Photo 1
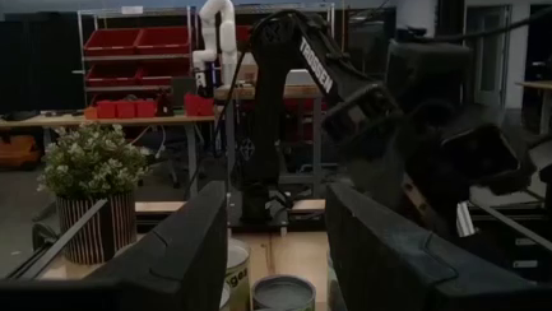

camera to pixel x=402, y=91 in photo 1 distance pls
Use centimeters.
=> 38.9
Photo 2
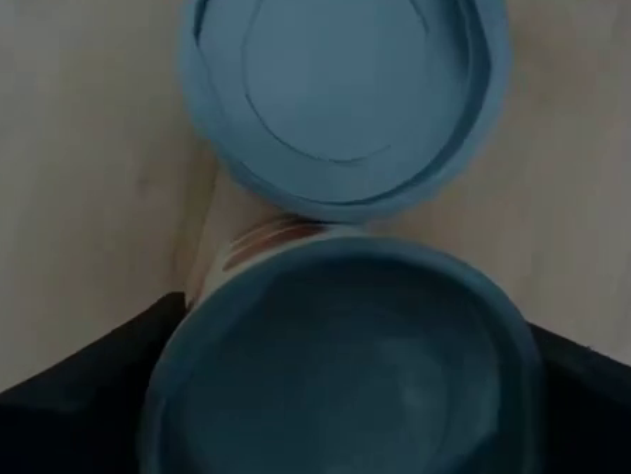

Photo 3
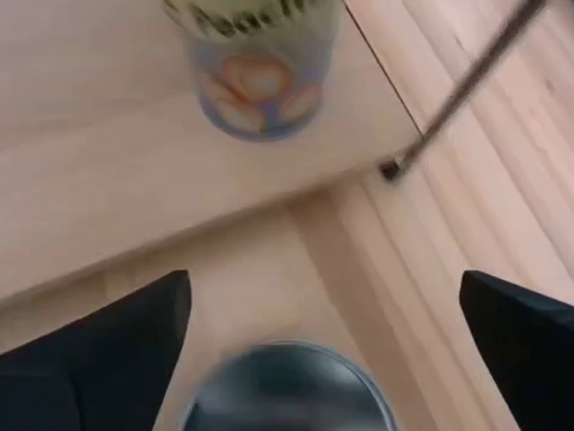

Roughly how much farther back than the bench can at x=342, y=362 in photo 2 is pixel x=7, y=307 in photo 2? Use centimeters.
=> 2.8
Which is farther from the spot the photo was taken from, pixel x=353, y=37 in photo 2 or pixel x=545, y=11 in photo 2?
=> pixel x=545, y=11 in photo 2
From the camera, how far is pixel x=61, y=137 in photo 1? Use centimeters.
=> 69.2
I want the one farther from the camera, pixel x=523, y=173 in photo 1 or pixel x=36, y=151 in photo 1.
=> pixel x=36, y=151 in photo 1
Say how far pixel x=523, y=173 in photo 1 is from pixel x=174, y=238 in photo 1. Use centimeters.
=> 32.3
